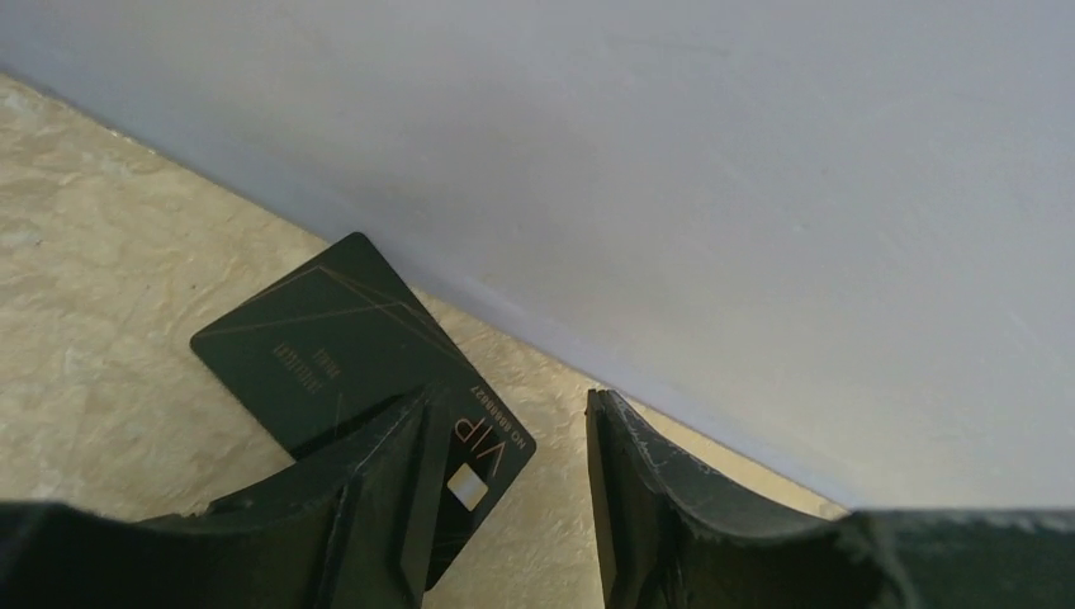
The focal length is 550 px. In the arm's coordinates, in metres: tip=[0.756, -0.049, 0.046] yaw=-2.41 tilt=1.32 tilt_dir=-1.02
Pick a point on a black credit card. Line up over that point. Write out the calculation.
Black credit card: at (334, 341)
Going straight down, the gripper lands at: (483, 411)
Error right in the image ≈ -0.045 m
Error up in the image ≈ 0.011 m
Image right, in the arm's axes = (cos(yaw), sin(yaw)) = (cos(-2.41), sin(-2.41)) = (-0.744, -0.668)
Image up, in the arm's axes = (-sin(yaw), cos(yaw)) = (0.668, -0.744)
Move = error right × image right + error up × image up = -0.045 × (-0.744, -0.668) + 0.011 × (0.668, -0.744) = (0.041, 0.022) m
New position = tip + move = (0.756, -0.049) + (0.041, 0.022) = (0.797, -0.027) m
Length of the move = √(0.041² + 0.022²) = 0.047 m
Already lined up (within 0.02 m)? 0.047 ≥ 0.02, so no
